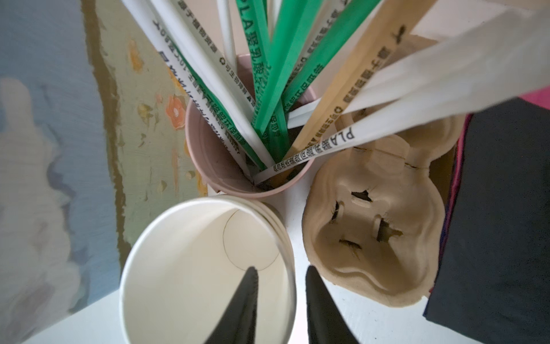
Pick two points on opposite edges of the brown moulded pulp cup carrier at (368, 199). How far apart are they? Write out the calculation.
Physical span ~ 10.6 cm
Endpoints: (310, 189), (444, 214)
Span in the image = sqrt((444 - 310)**2 + (214 - 189)**2) = 136 px
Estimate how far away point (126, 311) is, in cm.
9.7
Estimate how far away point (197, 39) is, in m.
0.098
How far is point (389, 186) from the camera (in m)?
0.168
